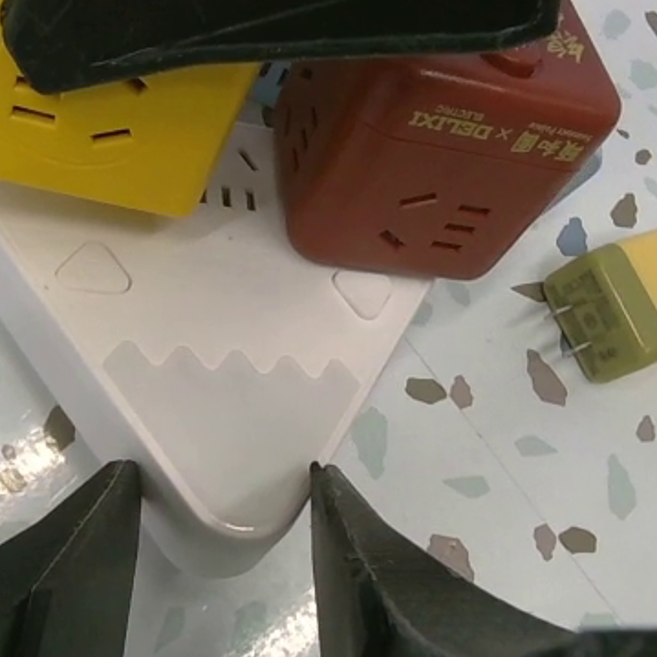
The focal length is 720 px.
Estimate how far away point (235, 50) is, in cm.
10.7
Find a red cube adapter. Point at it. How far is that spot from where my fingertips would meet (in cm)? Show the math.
Where the fingertips would meet: at (223, 479), depth ≈ 14.8 cm
Red cube adapter: at (420, 163), depth ≈ 14.6 cm
Ahead = object depth - fingertip depth = 14.6 - 14.8 = -0.2 cm
Right of the fingertips ≈ 4.1 cm
Down from the fingertips ≈ -6.5 cm
Distance = sqrt(ahead^2 + right^2 + down^2) = sqrt((-0.2)^2 + 4.1^2 + (-6.5)^2) = 7.7 cm
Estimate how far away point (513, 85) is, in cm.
13.3
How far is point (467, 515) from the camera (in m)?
0.21
